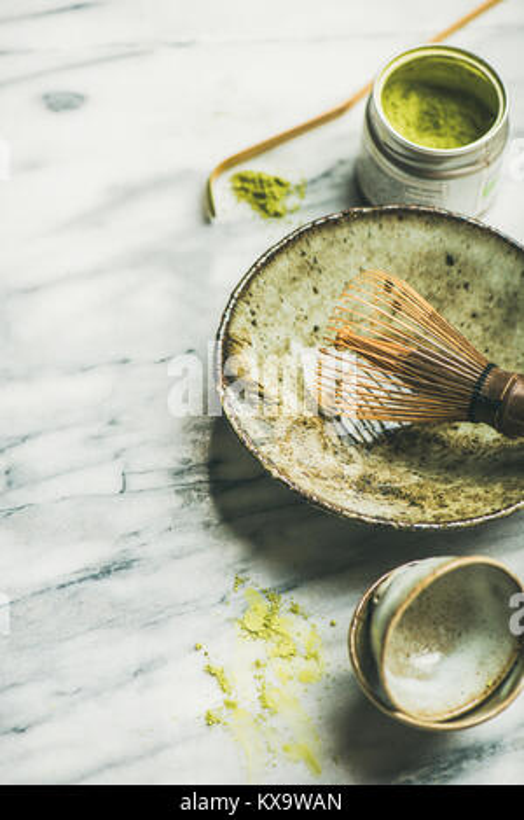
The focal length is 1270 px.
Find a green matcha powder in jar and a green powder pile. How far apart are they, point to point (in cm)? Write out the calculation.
Green matcha powder in jar: at (434, 132), depth ≈ 54.8 cm
Green powder pile: at (269, 682), depth ≈ 52.5 cm
Difference across the image ≈ 24.2 cm
Depth difference = 54.8 - 52.5 = 2.3 cm
Total distance = √(difference across the image² + depth difference²) = √(24.2² + 2.3²) = 24.3 cm
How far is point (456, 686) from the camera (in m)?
0.500
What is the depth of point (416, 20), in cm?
60.3
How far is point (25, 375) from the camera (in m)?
0.563
